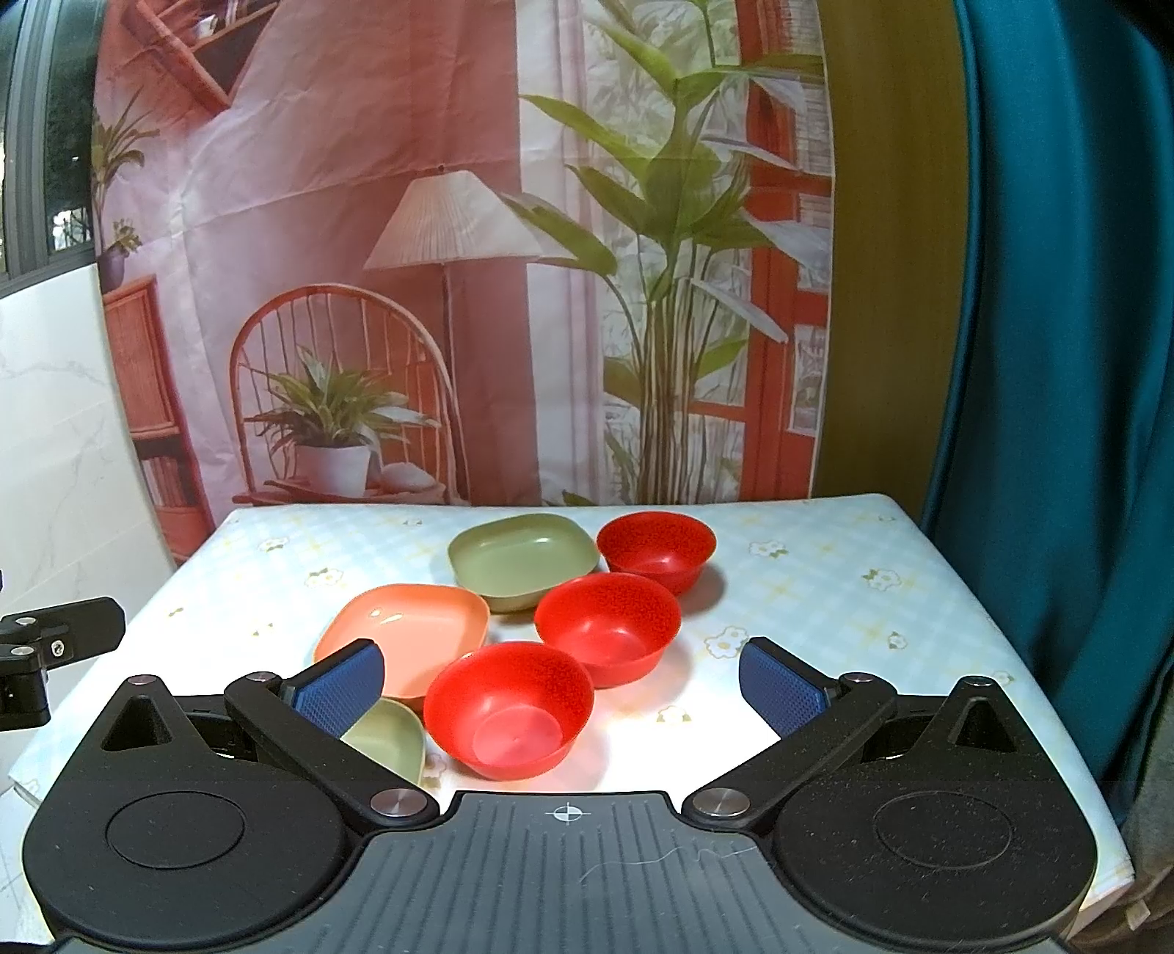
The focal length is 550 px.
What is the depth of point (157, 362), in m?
0.762
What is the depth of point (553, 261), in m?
0.638
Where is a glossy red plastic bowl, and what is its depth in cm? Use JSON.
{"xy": [666, 548], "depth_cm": 56.6}
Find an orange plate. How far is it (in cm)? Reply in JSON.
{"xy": [422, 627], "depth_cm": 49.4}
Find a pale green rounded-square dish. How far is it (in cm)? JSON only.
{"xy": [511, 561], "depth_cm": 58.9}
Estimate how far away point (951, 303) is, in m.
0.622
